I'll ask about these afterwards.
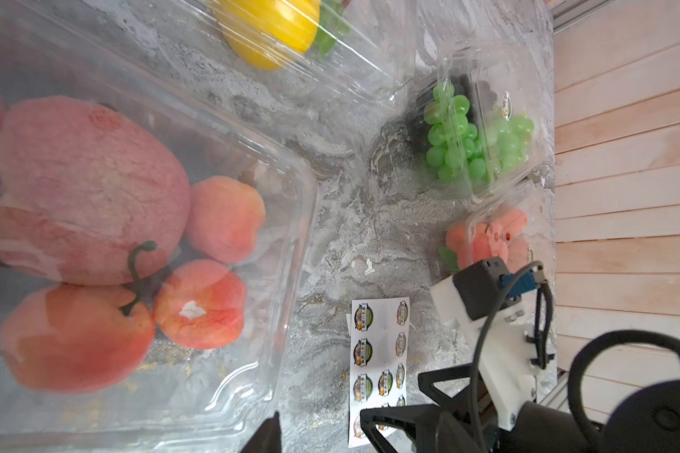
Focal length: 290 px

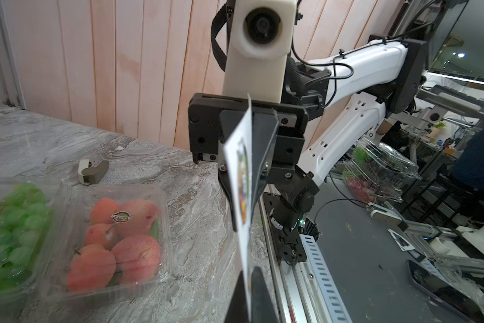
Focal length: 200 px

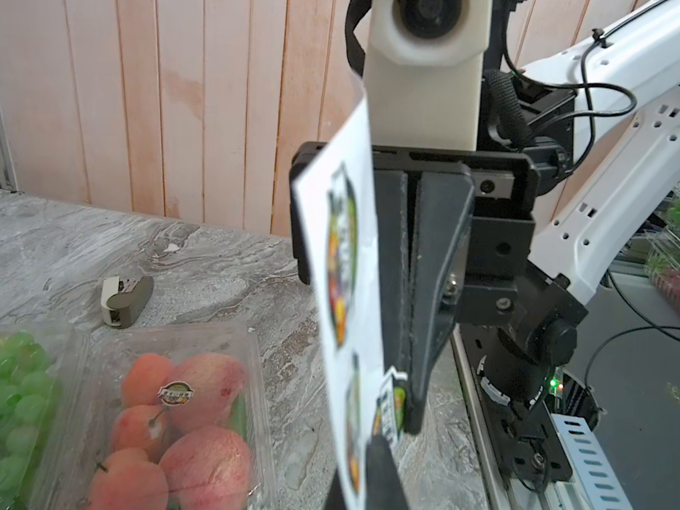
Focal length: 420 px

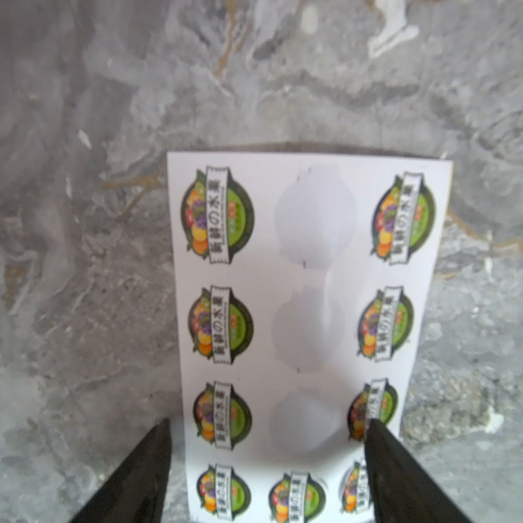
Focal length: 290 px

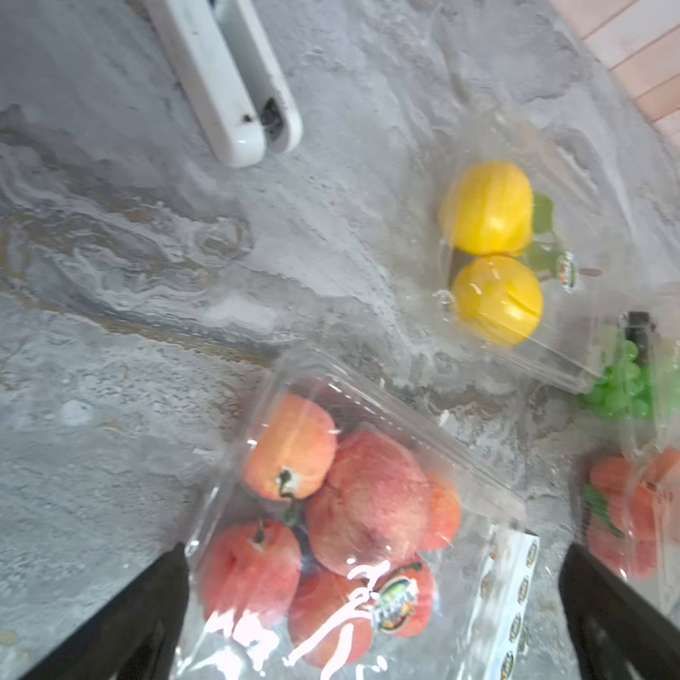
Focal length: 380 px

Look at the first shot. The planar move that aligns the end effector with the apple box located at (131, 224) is 0.09 meters left and 0.05 meters up.
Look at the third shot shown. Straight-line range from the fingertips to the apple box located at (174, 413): 0.27 meters.
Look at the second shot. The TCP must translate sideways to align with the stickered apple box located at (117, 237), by 0.19 meters left.
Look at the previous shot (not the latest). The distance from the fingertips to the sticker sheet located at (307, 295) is 0.05 meters.
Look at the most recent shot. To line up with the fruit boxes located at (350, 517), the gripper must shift left.
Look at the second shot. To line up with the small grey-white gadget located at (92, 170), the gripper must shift left.
